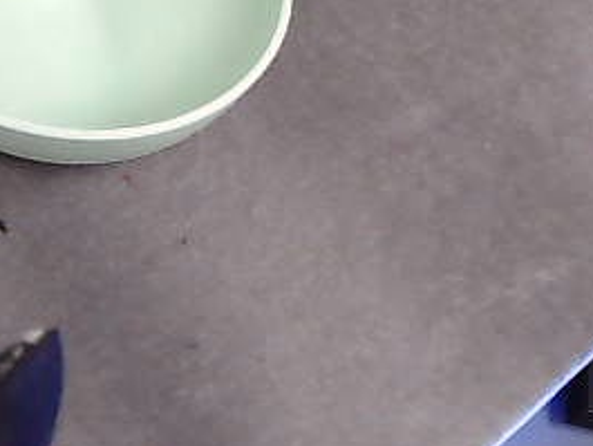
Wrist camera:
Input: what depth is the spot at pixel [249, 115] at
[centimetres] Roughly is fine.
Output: 38 cm
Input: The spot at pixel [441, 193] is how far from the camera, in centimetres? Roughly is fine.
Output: 39 cm
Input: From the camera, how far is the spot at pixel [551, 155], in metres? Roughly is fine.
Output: 0.41 m
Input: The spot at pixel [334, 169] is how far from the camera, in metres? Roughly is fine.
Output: 0.38 m
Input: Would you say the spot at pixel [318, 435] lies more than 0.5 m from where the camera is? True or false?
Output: False
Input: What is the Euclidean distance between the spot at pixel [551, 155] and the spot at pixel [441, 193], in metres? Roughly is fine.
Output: 0.06 m
